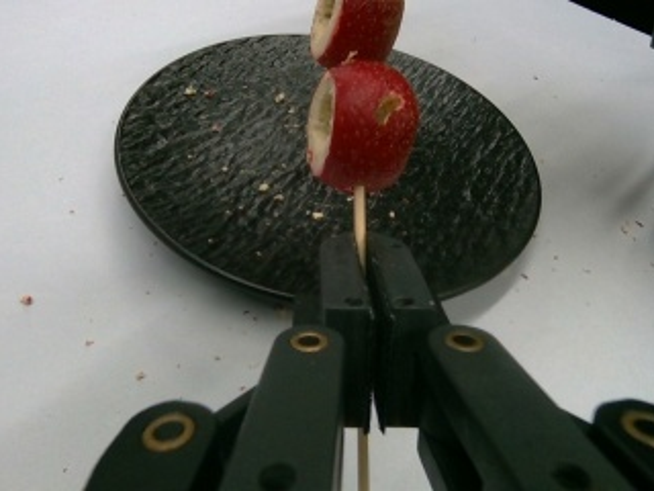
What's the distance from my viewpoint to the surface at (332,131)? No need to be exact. roughly 9 centimeters
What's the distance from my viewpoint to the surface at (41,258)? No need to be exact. roughly 18 centimeters
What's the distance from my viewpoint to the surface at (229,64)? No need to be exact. roughly 26 centimeters
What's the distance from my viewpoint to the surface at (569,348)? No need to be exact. roughly 19 centimeters
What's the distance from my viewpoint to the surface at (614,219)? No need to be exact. roughly 25 centimeters
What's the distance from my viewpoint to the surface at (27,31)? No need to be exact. roughly 29 centimeters
